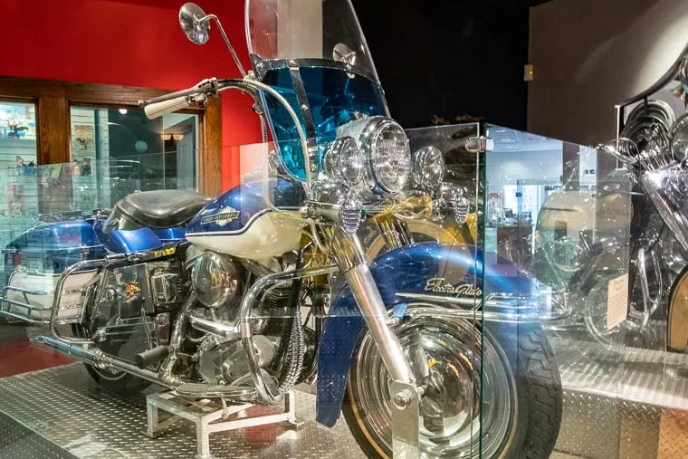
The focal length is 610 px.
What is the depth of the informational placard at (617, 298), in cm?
207.8
